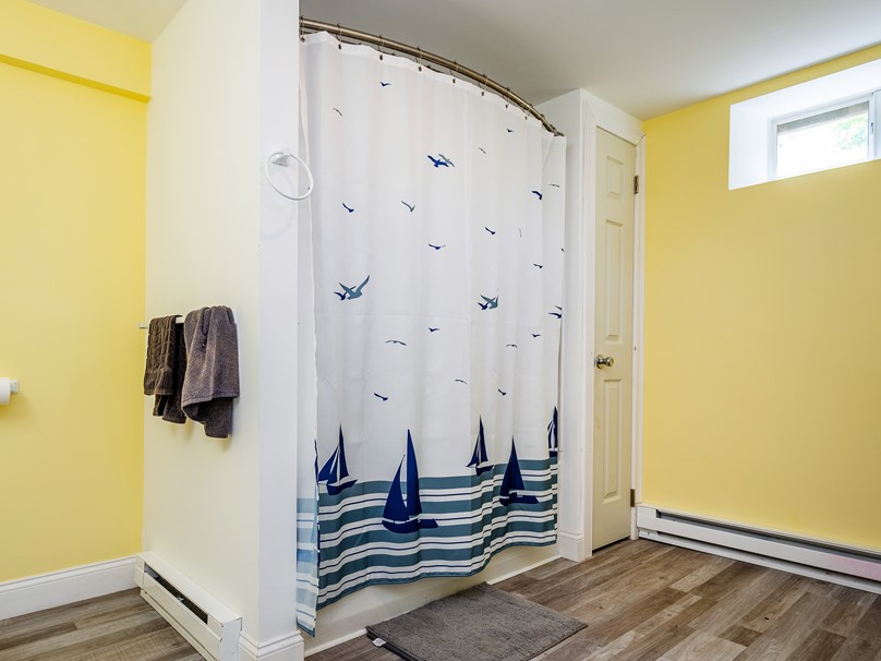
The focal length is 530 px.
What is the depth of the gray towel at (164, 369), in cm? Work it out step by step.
Edges: (165, 316), (165, 420)
True span ≈ 36.6 cm
Span in the image = 420 − 316 = 104 px
Depth = focal length × true span ÷ span in the image = 530 × 36.6 ÷ 104 = 186.5 cm
